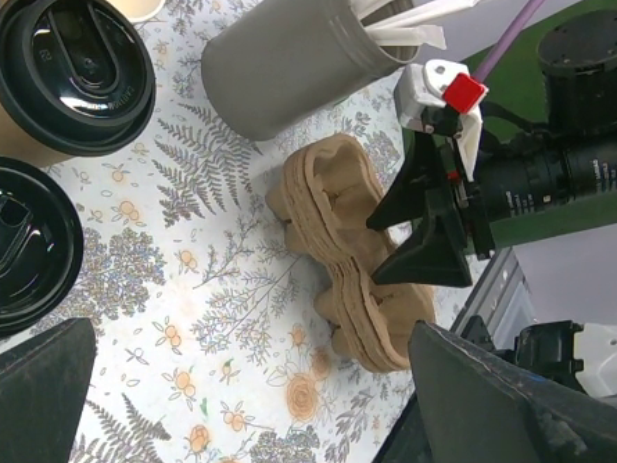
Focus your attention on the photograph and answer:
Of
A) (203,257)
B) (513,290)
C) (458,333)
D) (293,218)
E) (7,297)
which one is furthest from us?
(513,290)

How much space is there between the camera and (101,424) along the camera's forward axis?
331 millimetres

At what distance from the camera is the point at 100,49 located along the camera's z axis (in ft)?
0.913

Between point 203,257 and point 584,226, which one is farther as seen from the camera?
point 584,226

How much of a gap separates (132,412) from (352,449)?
0.239 m

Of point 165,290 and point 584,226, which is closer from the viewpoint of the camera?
point 165,290

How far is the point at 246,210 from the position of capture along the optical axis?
0.480 metres

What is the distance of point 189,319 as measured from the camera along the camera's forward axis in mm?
404

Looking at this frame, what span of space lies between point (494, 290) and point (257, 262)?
485 mm

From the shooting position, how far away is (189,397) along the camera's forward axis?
1.263 feet

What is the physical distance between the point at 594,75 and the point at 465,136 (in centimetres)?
7.8

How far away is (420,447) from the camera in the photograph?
1.945 ft

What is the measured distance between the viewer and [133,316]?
1.210 feet

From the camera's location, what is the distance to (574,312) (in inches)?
35.61

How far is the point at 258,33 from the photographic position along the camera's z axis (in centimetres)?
43.5

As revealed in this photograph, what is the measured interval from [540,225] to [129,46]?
1.649ft

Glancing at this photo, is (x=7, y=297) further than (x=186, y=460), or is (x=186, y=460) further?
(x=186, y=460)

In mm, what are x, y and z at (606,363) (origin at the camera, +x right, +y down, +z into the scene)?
(299, 134, 566)

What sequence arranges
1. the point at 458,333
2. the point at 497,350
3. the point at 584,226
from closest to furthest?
the point at 584,226 → the point at 458,333 → the point at 497,350

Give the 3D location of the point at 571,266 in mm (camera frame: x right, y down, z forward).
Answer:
(406, 56, 877)

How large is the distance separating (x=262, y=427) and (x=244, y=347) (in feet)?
0.218

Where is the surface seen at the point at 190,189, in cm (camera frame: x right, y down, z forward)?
(-9.6, -3.4, 43.8)

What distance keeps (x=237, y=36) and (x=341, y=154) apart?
0.446 ft
